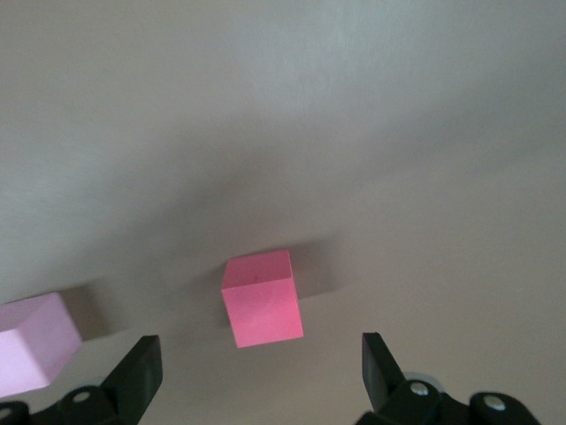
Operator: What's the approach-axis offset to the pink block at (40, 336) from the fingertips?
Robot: about 0.141 m
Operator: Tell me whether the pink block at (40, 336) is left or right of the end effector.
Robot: left
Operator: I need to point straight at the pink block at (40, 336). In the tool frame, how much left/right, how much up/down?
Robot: left 0.212 m and down 0.069 m
